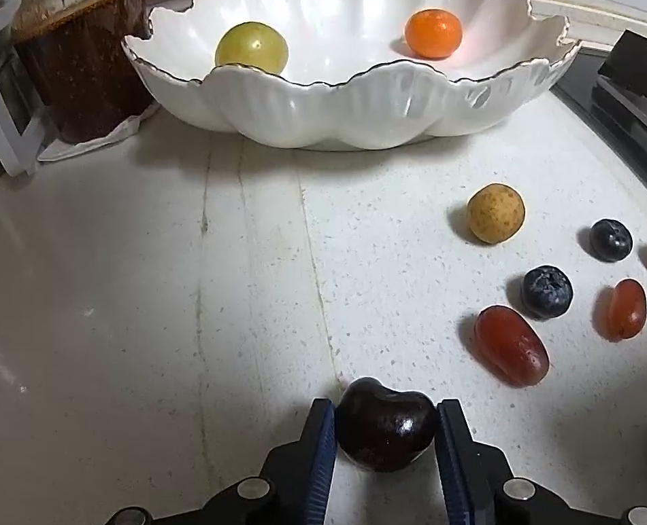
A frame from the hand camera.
**Depth order question: does the white bowl at pixel x=361, y=115 come after pixel x=61, y=130 going away from the camera? Yes or no?**
No.

**Need depth of pixel x=73, y=255 from the camera. Answer in cm.**
19.5 centimeters.

**Can you tell how far the dark cherry at pixel x=385, y=430 is from the camera (cm)?**
10.5 centimeters.

**distance camera pixel x=325, y=282
Answer in cm.**
16.8 centimeters.

**Check which of pixel x=639, y=454 and pixel x=87, y=161 is farther from the camera.**
Pixel x=87, y=161.

**How far is pixel x=143, y=460 from me, looking through this camera (cm)?**
12.5 centimeters.

